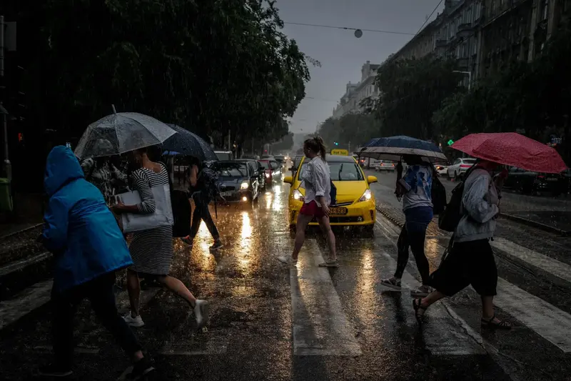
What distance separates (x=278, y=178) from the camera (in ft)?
123

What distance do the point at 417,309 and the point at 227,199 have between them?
11.5 metres

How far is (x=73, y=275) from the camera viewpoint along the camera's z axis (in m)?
3.49

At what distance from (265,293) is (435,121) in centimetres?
4143

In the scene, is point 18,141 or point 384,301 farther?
point 18,141

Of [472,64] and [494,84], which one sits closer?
[494,84]

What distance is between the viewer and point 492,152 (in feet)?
14.9

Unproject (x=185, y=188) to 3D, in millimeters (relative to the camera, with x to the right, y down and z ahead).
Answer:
(-1725, -37, 9109)

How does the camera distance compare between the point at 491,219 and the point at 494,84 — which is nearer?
the point at 491,219

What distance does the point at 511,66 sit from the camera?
28.0 metres

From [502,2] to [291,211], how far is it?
46412 millimetres

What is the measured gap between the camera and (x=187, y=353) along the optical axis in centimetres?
423

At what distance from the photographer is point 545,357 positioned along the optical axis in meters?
4.20

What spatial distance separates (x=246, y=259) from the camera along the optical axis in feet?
26.4

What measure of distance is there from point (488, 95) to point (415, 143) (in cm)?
2758

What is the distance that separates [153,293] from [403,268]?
9.55ft

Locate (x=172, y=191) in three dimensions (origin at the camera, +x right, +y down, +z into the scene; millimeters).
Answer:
(-1211, 15, 5668)

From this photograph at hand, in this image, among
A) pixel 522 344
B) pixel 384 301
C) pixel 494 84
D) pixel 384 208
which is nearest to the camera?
pixel 522 344

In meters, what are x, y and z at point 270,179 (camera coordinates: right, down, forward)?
(-0.77, -0.60, 27.91)

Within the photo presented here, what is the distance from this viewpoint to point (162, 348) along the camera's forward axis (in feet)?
14.3

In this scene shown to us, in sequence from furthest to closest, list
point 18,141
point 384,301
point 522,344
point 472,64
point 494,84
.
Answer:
point 472,64
point 494,84
point 18,141
point 384,301
point 522,344

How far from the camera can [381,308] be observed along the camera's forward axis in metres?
5.46

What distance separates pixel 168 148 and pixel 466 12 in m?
60.9
